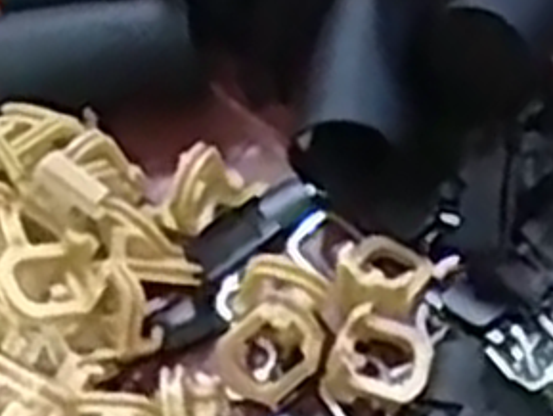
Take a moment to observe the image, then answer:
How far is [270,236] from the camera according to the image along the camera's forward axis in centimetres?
37.3

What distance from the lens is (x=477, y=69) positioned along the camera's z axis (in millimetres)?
362

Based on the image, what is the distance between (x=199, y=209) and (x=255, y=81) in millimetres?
44

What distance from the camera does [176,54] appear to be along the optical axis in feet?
1.261

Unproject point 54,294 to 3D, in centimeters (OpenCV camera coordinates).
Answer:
(-5.5, 2.2, 35.0)

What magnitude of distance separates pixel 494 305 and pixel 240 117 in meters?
0.100

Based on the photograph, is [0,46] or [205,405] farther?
[0,46]

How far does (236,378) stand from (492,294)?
68mm

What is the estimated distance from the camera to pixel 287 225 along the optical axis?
1.227ft

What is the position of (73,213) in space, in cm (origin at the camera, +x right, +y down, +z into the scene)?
(-5.2, 0.2, 35.9)

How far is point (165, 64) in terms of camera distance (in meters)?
0.385

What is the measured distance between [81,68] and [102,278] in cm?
6.8

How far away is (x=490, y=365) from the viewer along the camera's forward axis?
0.336 m

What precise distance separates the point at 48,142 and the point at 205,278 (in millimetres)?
56

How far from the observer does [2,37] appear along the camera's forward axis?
0.386 metres

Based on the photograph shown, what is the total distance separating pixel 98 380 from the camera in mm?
344

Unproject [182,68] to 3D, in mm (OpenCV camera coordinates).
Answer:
(-26, -39, 387)

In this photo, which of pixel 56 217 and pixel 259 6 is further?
pixel 259 6

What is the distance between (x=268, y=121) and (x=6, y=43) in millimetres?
76

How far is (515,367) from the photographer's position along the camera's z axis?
1.108 feet
